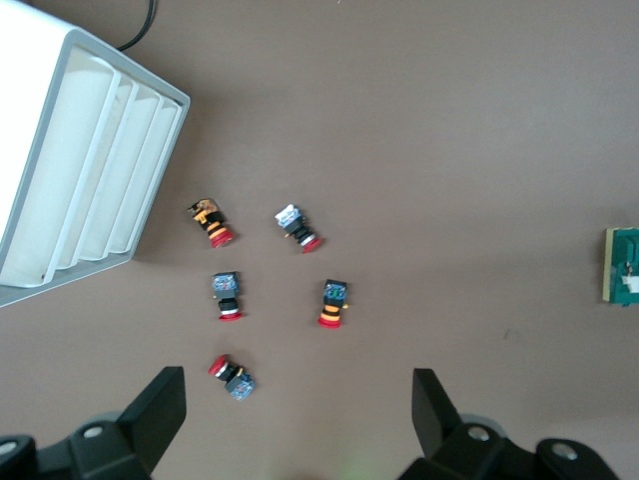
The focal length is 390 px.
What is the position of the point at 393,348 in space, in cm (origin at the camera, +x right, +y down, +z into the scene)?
(12.3, 17.9, 66.7)

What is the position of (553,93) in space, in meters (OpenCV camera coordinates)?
(0.362, -0.236, 0.600)

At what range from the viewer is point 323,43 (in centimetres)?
59.6

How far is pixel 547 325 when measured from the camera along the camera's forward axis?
25.83 inches

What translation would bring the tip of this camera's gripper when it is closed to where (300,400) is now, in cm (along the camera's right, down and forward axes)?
(-3.0, 21.5, 52.1)

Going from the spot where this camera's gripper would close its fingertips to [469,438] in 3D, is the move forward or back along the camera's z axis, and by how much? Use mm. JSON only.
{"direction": "back", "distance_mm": 61}

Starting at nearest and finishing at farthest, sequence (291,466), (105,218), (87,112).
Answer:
(87,112) → (105,218) → (291,466)

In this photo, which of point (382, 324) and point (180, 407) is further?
point (382, 324)

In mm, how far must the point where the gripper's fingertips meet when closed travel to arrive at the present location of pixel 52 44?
366

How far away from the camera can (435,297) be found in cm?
65.2

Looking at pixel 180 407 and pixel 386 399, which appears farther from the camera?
pixel 386 399

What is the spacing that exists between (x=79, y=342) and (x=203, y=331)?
0.735ft

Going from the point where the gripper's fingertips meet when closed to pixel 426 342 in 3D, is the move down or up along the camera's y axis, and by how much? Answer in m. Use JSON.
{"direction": "down", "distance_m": 0.106}

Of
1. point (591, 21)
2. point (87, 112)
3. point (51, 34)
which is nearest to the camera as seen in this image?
point (51, 34)

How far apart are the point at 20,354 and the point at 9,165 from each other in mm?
497

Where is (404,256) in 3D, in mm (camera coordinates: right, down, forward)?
(136, 20, 643)

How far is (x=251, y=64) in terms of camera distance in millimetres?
603

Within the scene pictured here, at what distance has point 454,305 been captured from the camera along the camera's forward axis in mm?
654

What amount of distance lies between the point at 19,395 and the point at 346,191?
2.271ft

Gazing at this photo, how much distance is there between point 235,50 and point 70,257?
385 mm

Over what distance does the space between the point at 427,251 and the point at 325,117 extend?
0.273 meters

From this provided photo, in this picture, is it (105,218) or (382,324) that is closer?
(105,218)

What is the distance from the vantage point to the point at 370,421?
0.689m

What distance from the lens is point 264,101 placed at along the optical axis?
2.005 ft

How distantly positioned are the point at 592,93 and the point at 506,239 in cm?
25.9

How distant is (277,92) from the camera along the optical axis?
609 mm

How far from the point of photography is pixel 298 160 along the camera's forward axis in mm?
624
